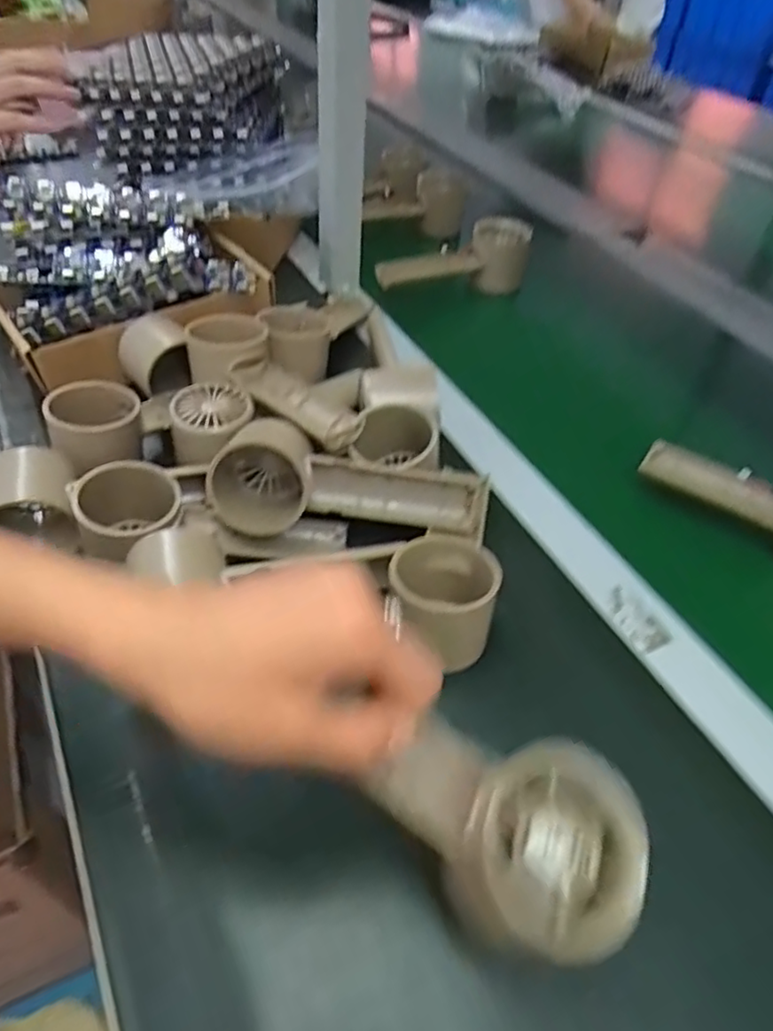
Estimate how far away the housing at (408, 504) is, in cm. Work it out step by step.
Edges: (311, 479), (487, 510)
True size ≈ 11.1 cm
Apparent size = √((487 - 311)² + (510 - 479)²) = 179 px
Focal length ≈ 640 px
Distance = focal length × true size / apparent size = 640 × 11.1 / 179 = 39.7 cm
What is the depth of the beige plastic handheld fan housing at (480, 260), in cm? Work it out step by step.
Edges: (374, 266), (524, 273)
True size ≈ 15.3 cm
Apparent size = √((524 - 374)² + (273 - 266)²) = 150 px
Distance = focal length × true size / apparent size = 640 × 15.3 / 150 = 65.3 cm
